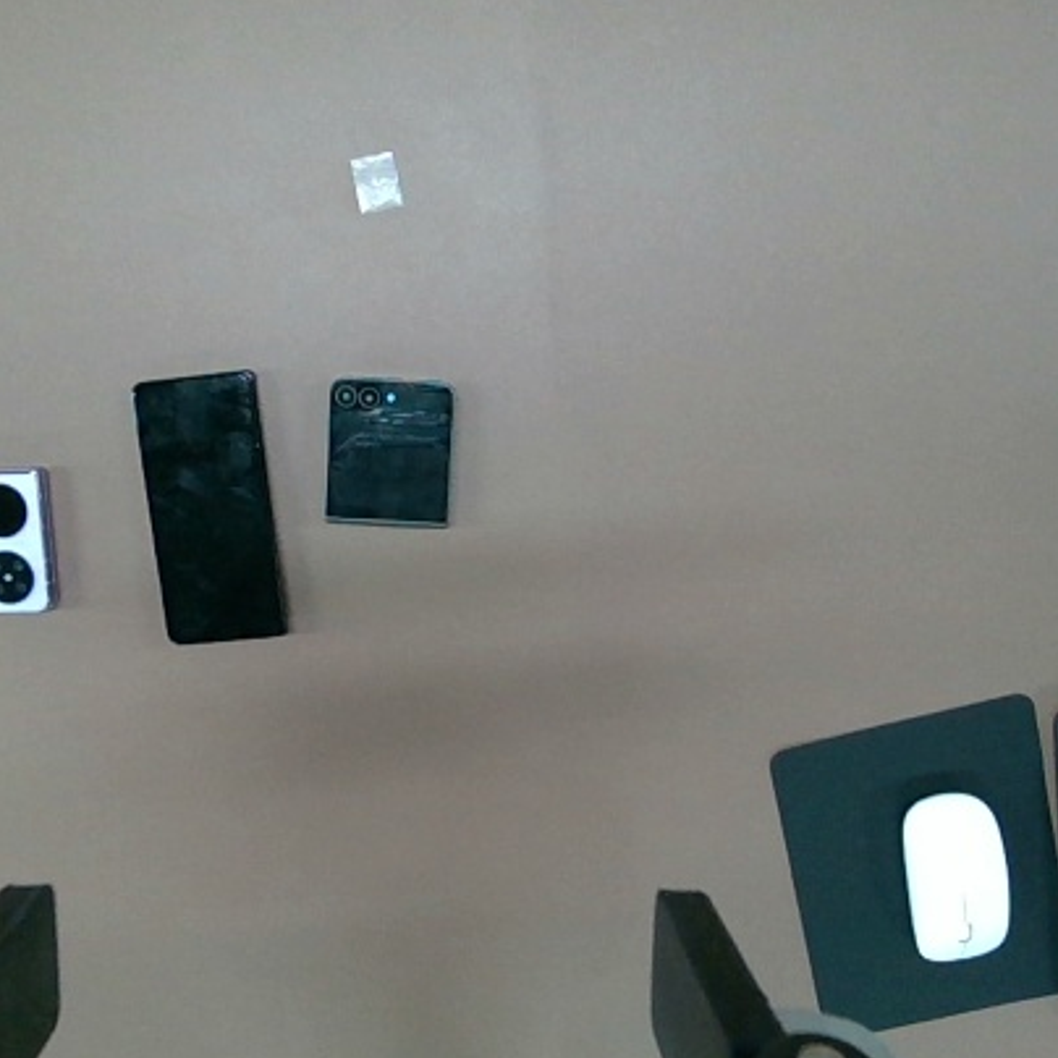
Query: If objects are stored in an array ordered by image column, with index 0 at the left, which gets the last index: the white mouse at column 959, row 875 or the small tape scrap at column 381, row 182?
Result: the white mouse
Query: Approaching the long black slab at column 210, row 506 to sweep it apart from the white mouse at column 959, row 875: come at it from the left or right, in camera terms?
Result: right
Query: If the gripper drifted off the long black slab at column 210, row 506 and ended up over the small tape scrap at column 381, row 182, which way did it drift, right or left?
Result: right
